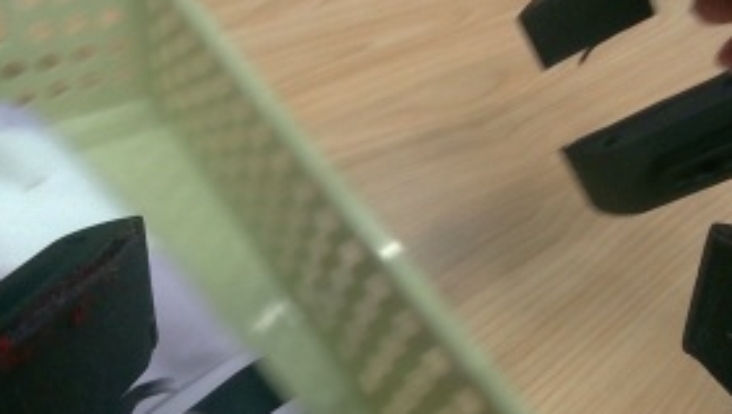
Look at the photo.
what depth is the spot at x=720, y=121 at
A. 12.1 cm B. 29.0 cm C. 18.8 cm
Answer: A.
Range to the spot at x=678, y=42?
A. 45.7 cm B. 27.5 cm C. 76.0 cm D. 126.3 cm
Answer: A.
Tell me whether the spot at x=352, y=243 is closer to the camera than the spot at x=412, y=45.
A. Yes B. No
Answer: A.
What's the depth to the spot at x=694, y=277?
A. 67.6 cm B. 30.9 cm
Answer: B.
What depth does the camera see the spot at x=108, y=87 at?
A. 69.7 cm B. 18.0 cm C. 28.2 cm D. 44.3 cm
Answer: C.
how far away is the spot at x=97, y=193 from the camera in this shot
A. 10.9 cm B. 19.4 cm C. 6.1 cm
Answer: B.
distance from the spot at x=720, y=121 to the spot at x=108, y=87?
A. 8.8 cm B. 15.2 cm C. 26.3 cm D. 45.6 cm
Answer: C.
